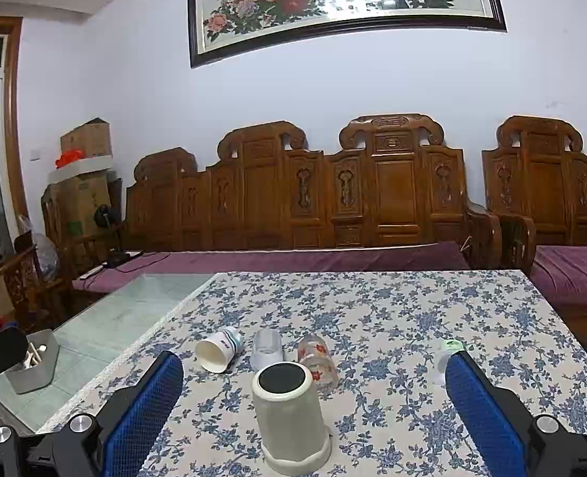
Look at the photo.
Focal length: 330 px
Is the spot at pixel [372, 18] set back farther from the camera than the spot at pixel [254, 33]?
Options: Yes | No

No

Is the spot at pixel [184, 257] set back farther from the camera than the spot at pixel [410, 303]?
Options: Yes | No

Yes

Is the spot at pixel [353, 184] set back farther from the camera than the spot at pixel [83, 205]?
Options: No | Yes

No

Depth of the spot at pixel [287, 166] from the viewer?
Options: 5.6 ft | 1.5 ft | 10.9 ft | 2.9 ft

5.6 ft

